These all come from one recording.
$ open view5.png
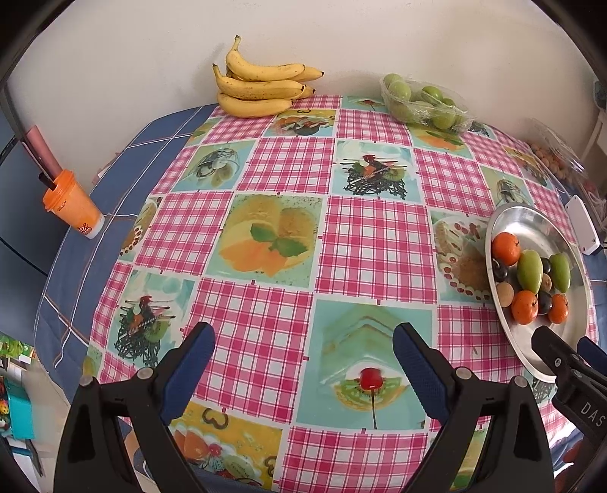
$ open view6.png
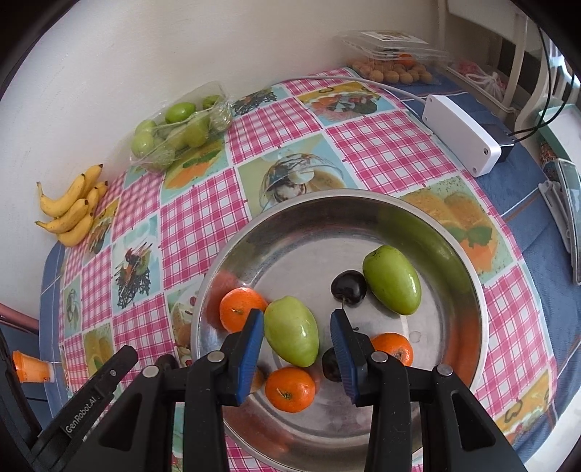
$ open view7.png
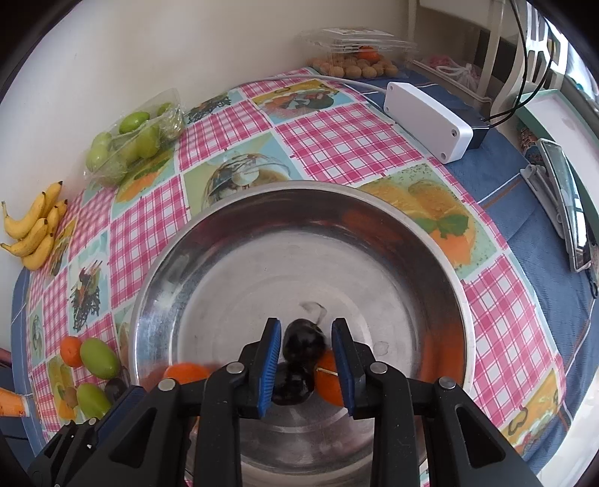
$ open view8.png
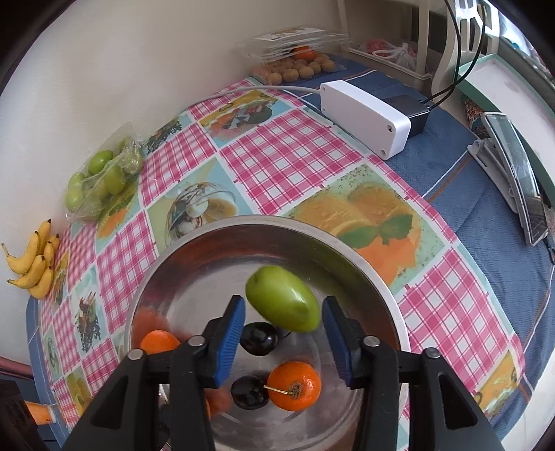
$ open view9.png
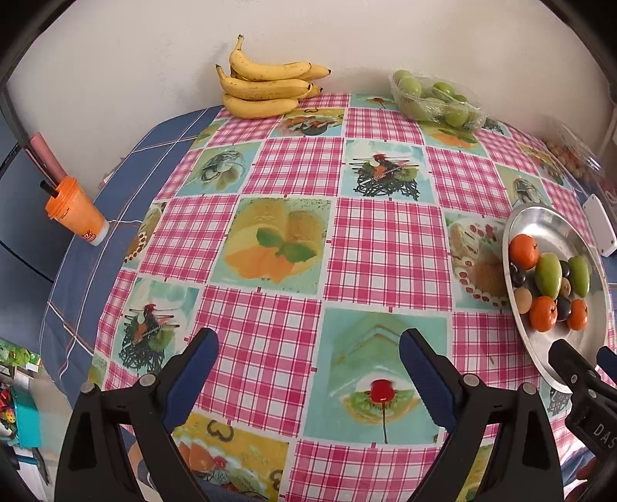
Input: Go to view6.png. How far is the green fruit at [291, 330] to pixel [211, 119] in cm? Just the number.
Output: 29.8
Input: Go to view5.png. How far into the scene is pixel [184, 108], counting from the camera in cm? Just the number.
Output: 48.8
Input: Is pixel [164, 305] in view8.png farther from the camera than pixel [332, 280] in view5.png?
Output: Nope.
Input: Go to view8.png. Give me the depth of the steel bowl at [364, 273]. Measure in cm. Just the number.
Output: 12.8
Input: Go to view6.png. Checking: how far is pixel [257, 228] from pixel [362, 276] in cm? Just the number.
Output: 9.3
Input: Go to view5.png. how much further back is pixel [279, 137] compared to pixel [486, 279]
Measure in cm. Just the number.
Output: 14.0
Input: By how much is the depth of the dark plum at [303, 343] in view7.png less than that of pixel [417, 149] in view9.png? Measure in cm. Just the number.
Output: 16.3
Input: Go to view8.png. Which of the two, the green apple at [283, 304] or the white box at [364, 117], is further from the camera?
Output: white box
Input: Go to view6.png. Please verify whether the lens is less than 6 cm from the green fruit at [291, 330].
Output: Nope.
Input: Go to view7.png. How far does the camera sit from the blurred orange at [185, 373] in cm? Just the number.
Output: 12.9
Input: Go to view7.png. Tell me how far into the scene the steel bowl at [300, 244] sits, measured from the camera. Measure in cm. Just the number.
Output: 17.4
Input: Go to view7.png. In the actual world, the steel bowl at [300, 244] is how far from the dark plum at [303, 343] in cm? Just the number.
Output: 7.7
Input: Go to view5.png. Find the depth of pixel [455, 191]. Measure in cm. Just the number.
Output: 26.2
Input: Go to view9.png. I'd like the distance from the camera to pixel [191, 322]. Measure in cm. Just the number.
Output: 21.6
